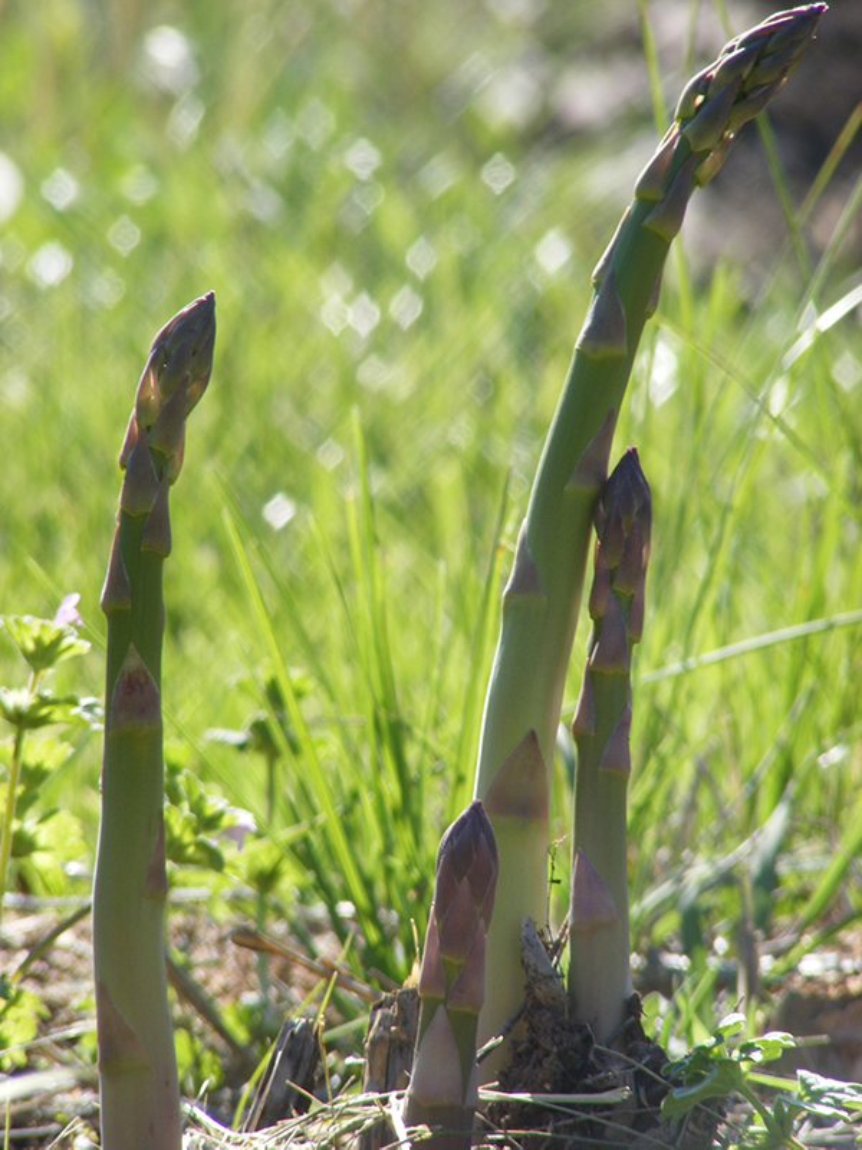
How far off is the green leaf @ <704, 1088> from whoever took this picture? approx. 35.7 centimeters
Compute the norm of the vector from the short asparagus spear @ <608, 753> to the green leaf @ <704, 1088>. approx. 7.4 centimeters
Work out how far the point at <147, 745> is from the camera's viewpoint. approx. 36.9 centimeters
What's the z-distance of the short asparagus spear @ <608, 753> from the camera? approx. 38.5 centimeters
